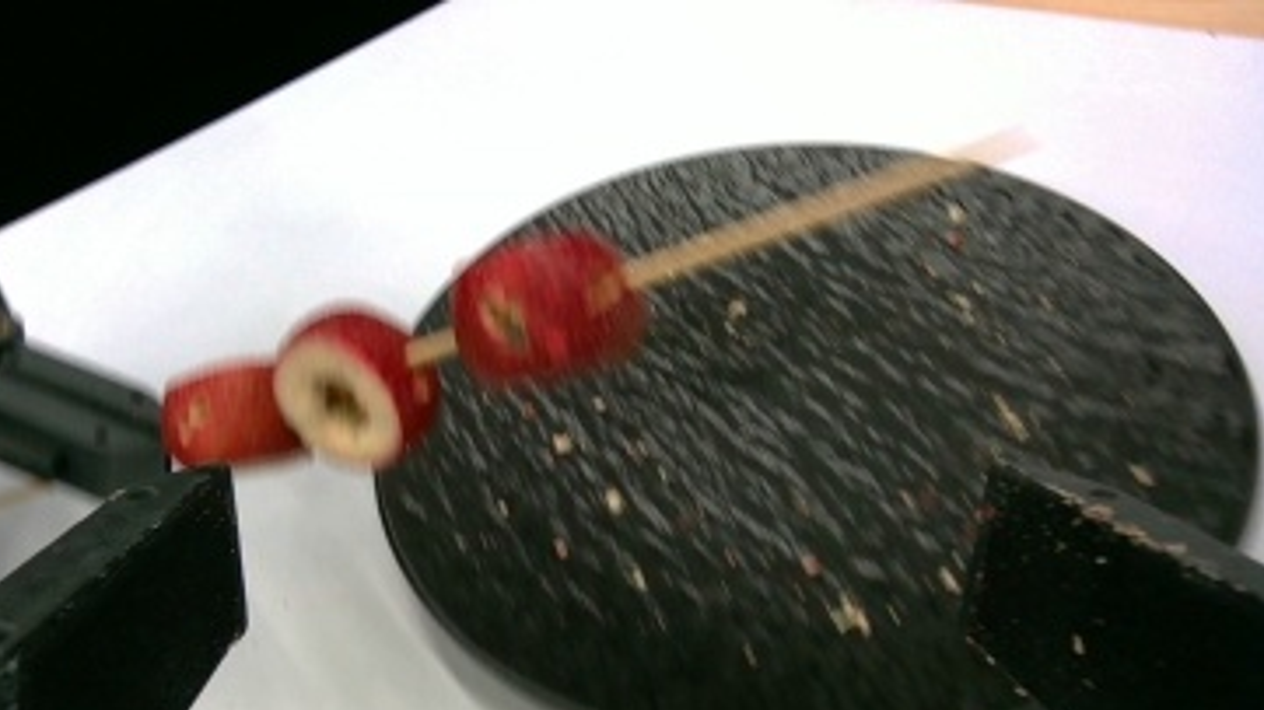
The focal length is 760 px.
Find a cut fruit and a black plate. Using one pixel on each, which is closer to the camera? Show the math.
Cut fruit: pixel (358, 403), depth ≈ 13.9 cm
Black plate: pixel (698, 568), depth ≈ 17.6 cm
Compare the depths: 13.9 < 17.6
Answer: cut fruit
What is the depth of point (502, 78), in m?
0.415
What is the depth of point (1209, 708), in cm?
6.2
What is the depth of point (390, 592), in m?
0.207
